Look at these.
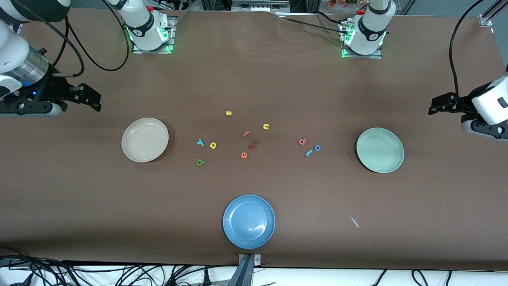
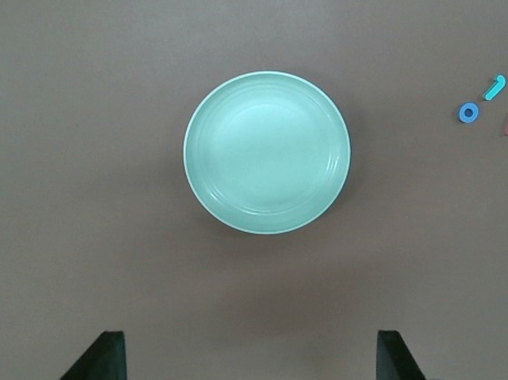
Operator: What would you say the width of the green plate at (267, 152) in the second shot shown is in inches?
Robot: 7.8
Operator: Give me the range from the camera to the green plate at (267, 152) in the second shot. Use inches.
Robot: 20.7
